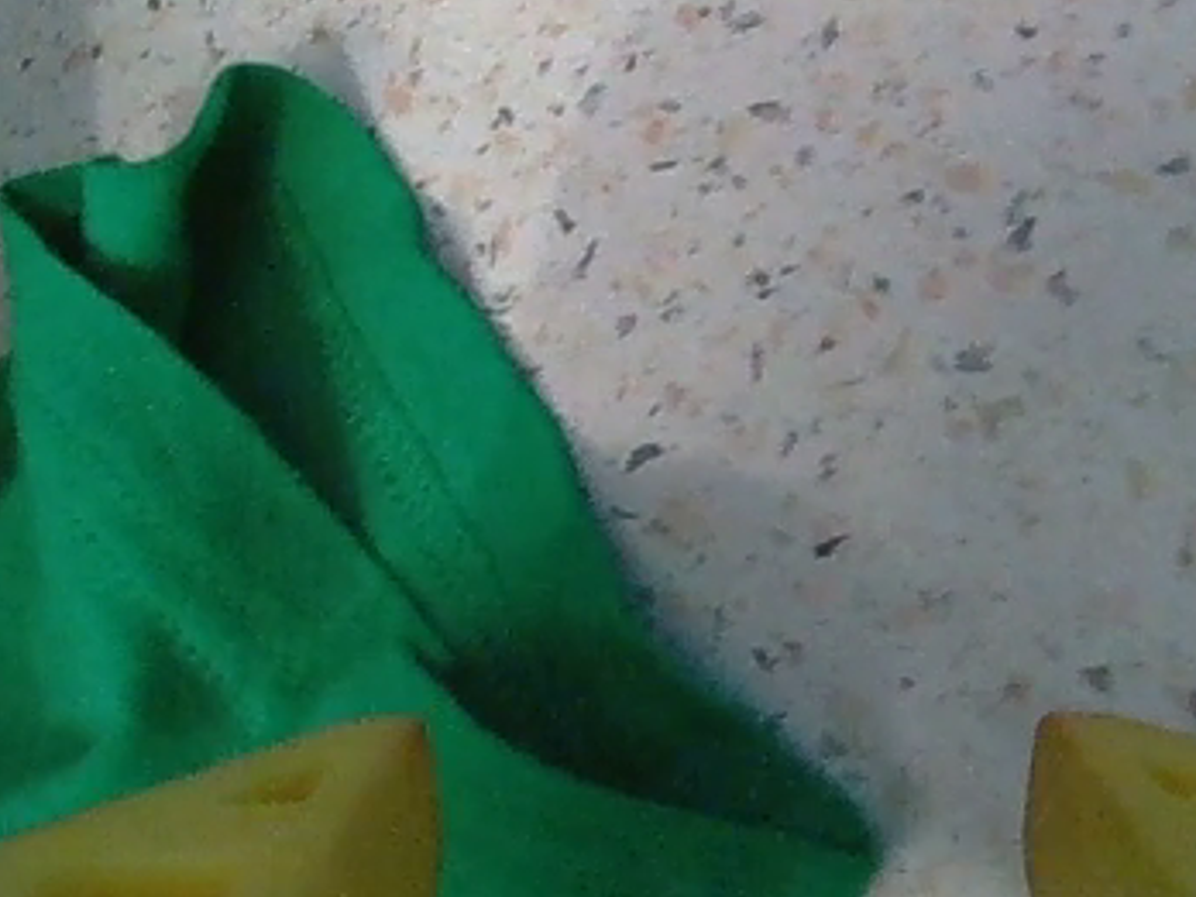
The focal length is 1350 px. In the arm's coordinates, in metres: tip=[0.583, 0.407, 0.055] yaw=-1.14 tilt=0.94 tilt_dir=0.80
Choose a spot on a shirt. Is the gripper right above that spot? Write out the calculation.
Shirt: at (259, 482)
Going straight down, the gripper lands at: (899, 797)
Gap right in the picture ≈ -0.066 m
Gap up in the picture ≈ 0.034 m
Picture right, in the arm's axes = (cos(yaw), sin(yaw)) = (cos(-1.14), sin(-1.14)) = (0.418, -0.909)
Picture up, in the arm's axes = (-sin(yaw), cos(yaw)) = (0.909, 0.418)
Move = gap right · picture right + gap up · picture up = -0.066 · (0.418, -0.909) + 0.034 · (0.909, 0.418) = (0.003, 0.074) m
New position = tip + move = (0.583, 0.407) + (0.003, 0.074) = (0.586, 0.481) m
Distance to move = √(0.003² + 0.074²) = 0.074 m
Lined up (within 0.02 m)? 0.074 ≥ 0.02, so no
